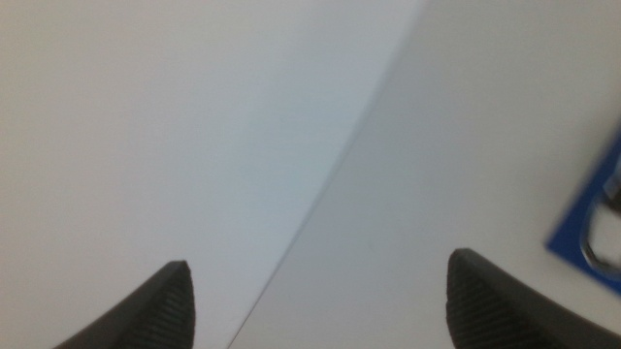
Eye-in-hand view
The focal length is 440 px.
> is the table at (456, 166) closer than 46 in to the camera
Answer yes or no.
Yes.
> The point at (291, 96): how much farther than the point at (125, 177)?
3.4 in.
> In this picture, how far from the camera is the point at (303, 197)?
25.8 in.
